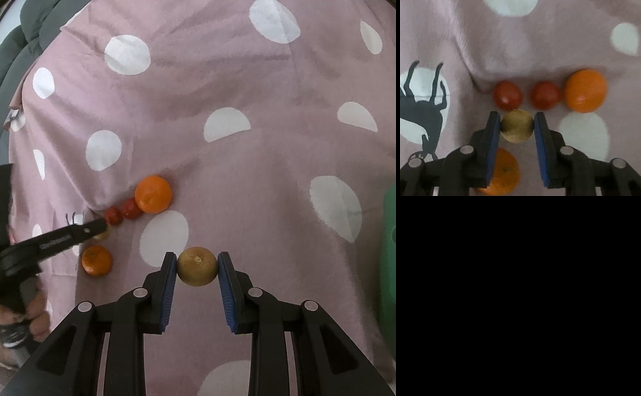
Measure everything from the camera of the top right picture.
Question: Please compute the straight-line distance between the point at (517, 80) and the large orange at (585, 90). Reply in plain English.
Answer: 6 centimeters or so.

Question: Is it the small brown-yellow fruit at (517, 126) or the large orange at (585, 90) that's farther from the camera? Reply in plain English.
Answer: The large orange is the farther one.

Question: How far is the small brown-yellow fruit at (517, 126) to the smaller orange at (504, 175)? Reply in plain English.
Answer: approx 4 centimeters

